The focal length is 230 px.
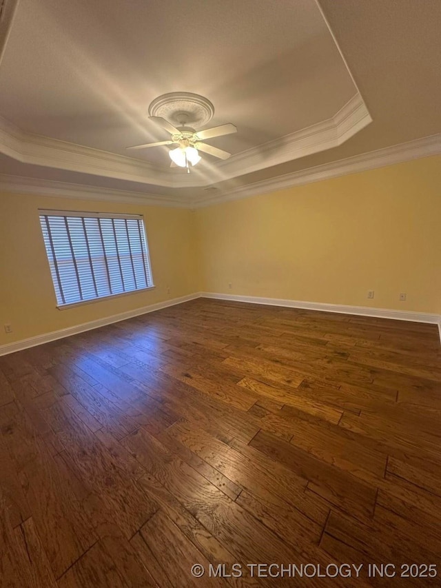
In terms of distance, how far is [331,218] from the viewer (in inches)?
145

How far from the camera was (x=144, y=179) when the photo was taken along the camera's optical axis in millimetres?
3750

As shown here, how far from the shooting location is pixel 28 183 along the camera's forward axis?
10.5 feet

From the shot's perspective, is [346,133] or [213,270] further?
[213,270]

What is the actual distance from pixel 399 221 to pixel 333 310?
158cm

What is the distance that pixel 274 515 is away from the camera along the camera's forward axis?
108 centimetres

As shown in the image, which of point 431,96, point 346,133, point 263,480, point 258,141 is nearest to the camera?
point 263,480

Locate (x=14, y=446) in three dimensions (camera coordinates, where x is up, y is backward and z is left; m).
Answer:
(-1.06, -1.59, 1.43)

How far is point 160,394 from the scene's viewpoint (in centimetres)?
205

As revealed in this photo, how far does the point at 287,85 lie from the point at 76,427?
3342 millimetres

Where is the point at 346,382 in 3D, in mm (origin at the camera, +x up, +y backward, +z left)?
(-783, -2012, -1108)

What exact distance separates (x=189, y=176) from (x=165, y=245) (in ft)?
5.11

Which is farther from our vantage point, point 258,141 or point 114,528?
point 258,141

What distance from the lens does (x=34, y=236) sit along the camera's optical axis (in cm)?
333

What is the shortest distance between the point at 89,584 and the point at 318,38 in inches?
126

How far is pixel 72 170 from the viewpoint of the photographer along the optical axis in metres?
2.96

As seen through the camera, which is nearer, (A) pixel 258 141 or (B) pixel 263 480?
(B) pixel 263 480

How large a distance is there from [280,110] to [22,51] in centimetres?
216

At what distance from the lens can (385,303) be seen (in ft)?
11.3

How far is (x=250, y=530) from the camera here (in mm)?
1027

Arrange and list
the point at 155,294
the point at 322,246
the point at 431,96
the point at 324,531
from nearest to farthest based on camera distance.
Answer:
the point at 324,531 < the point at 431,96 < the point at 322,246 < the point at 155,294

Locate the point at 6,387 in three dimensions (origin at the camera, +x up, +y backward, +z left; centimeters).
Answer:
(-95, -234, 219)

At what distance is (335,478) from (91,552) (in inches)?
47.4
